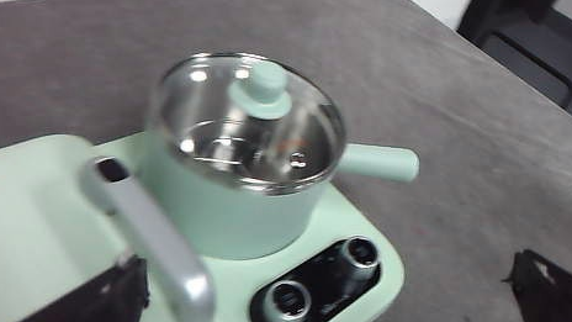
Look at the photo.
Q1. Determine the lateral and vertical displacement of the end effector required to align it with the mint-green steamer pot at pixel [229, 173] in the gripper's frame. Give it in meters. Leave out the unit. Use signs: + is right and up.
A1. -0.072, -0.091

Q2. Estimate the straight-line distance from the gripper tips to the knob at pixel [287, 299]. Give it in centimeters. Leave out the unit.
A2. 30.5

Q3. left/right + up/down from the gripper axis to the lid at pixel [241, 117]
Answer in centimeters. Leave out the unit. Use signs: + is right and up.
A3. -7.0, -6.6

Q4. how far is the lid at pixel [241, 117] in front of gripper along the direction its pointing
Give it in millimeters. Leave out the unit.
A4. 301

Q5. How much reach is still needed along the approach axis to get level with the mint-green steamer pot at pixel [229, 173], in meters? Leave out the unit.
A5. 0.253

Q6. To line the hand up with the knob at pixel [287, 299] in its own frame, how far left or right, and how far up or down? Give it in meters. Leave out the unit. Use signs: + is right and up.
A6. -0.033, -0.186

